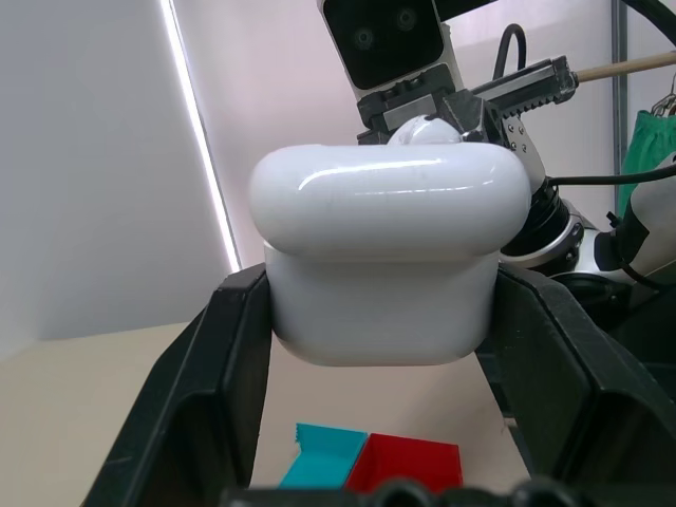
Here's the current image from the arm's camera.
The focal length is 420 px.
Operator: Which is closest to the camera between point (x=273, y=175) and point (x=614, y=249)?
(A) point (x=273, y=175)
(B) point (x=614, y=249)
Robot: A
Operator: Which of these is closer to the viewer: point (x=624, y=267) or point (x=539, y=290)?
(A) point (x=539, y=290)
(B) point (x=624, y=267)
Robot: A
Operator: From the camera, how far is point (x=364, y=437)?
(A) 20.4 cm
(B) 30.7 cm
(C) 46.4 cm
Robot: B
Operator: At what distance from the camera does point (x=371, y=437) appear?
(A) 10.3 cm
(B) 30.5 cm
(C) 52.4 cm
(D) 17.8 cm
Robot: B
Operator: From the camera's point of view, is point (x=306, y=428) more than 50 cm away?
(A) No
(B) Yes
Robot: A
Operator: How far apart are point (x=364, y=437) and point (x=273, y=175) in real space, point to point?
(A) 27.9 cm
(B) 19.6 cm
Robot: A
